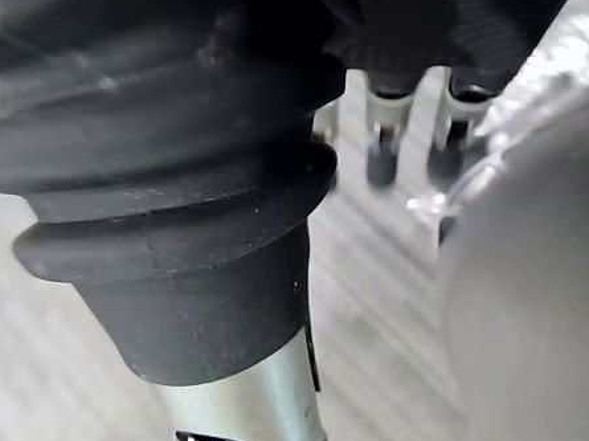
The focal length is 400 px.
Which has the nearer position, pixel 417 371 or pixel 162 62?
pixel 162 62

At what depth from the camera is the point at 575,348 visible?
10.5cm

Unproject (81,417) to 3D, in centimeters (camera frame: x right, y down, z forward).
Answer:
(-46.4, 43.3, 89.9)

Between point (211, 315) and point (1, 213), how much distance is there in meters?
1.097

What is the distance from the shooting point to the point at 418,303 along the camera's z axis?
0.599m

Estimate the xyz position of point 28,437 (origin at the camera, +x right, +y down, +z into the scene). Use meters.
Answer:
(-0.599, 0.492, 0.933)

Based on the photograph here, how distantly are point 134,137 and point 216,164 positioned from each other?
0.010 m

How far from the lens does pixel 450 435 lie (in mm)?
617

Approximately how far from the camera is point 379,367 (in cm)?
64.7

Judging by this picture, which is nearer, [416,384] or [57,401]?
[416,384]

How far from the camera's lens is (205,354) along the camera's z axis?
7.2cm

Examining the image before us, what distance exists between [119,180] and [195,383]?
40mm

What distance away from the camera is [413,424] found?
64.0 centimetres

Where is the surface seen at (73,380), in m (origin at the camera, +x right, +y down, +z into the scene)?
(-0.483, 0.354, 0.909)

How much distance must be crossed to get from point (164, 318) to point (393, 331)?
0.608 m

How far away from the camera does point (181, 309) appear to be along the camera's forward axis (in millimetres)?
67

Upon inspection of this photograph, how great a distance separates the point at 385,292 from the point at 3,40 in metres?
0.615

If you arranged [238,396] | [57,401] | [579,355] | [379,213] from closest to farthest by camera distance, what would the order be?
[238,396] → [579,355] → [379,213] → [57,401]

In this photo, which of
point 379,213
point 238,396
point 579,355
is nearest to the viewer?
point 238,396

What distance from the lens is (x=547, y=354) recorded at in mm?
115

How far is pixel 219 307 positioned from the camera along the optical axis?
0.225ft

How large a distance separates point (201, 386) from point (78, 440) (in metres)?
1.043

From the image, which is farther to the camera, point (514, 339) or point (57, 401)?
point (57, 401)
